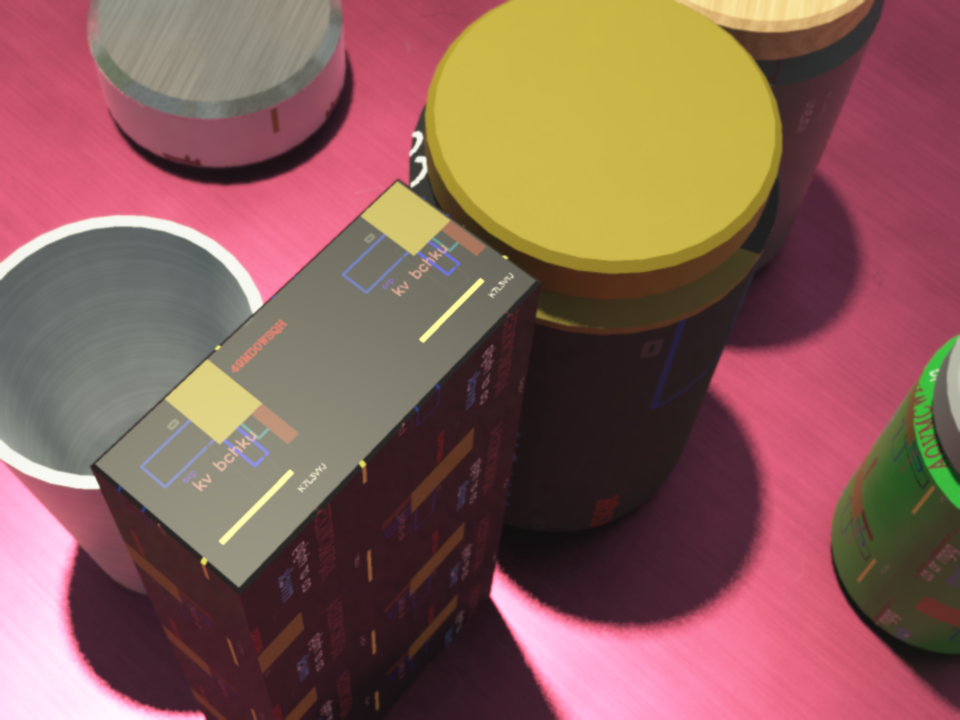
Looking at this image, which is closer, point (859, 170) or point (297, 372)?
point (297, 372)

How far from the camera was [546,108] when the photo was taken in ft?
1.105

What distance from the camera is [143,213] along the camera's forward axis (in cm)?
49.6

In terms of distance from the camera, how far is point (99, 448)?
436 mm

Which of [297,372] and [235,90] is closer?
[297,372]

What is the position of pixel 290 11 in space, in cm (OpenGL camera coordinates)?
(-6.3, 11.7, -49.5)

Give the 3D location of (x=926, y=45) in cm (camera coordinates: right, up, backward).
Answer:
(16.5, 11.6, -54.7)

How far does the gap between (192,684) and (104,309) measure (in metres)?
0.101

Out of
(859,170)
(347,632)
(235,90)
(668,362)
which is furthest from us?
(859,170)

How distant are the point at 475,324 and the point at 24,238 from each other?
0.867ft

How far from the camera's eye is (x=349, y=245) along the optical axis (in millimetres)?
282

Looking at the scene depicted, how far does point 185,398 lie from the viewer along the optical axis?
26.5 centimetres

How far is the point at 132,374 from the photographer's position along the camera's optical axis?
42.1cm

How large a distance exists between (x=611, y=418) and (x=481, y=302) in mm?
108

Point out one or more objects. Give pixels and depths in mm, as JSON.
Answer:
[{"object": "box", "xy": [334, 471], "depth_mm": 259}]

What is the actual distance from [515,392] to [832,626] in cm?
17.3

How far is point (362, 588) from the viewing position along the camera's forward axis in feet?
1.024

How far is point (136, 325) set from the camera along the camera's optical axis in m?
0.403
